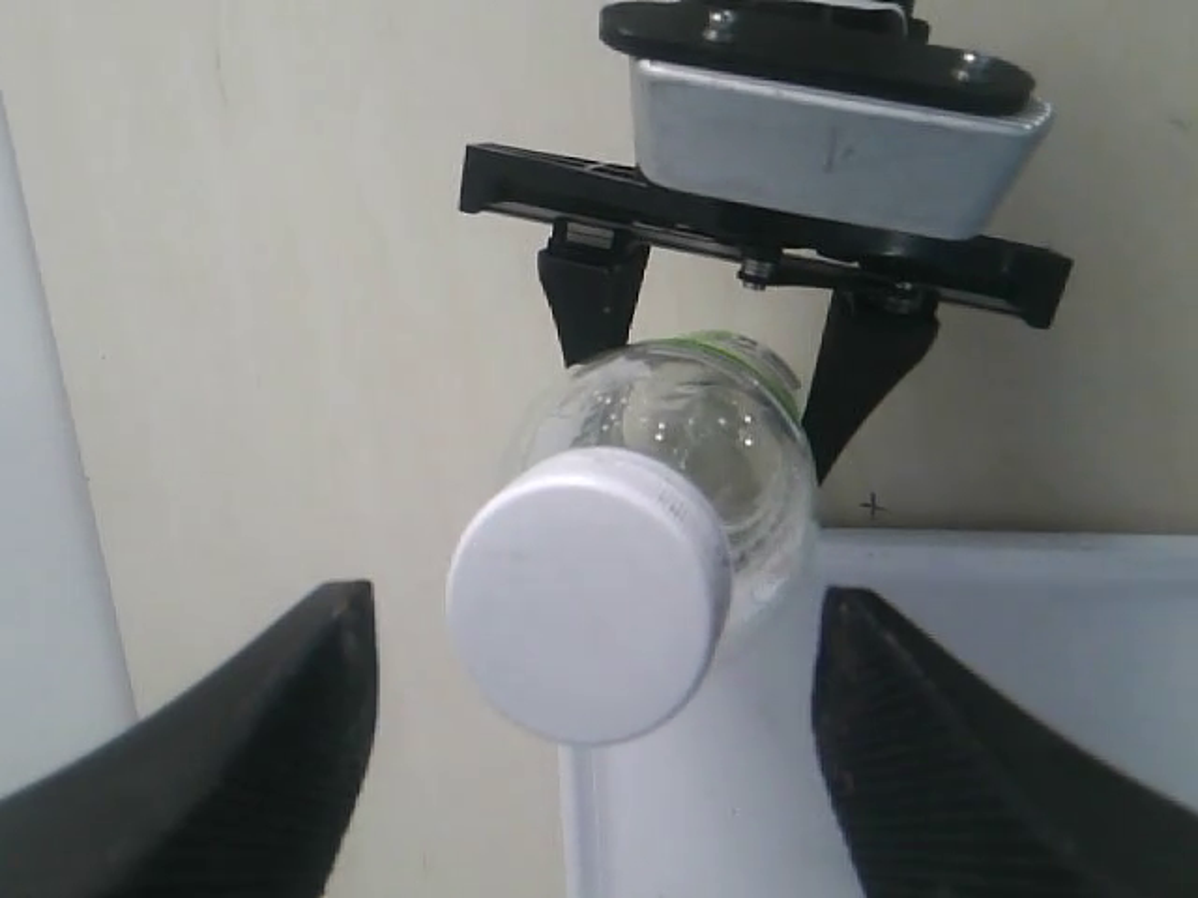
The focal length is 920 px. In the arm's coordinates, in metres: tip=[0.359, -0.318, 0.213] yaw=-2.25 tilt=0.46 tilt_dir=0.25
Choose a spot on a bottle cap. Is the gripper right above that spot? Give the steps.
Bottle cap: pixel (588, 593)
Spot straight below the gripper: (614, 646)
Error right in the image ≈ -0.004 m
Error up in the image ≈ 0.007 m
Image right, in the arm's axes = (cos(yaw), sin(yaw)) = (cos(-2.25), sin(-2.25)) = (-0.628, -0.778)
Image up, in the arm's axes = (-sin(yaw), cos(yaw)) = (0.778, -0.628)
Move = error right * image right + error up * image up = -0.004 * (-0.628, -0.778) + 0.007 * (0.778, -0.628) = (0.008, -0.001) m
Goal = tip + move = (0.359, -0.318) + (0.008, -0.001) = (0.367, -0.319) m
Distance to move = sqrt(0.008^2 + (-0.001)^2) = 0.008 m
Lined up (within 0.02 m)? 0.008 < 0.02, so yes
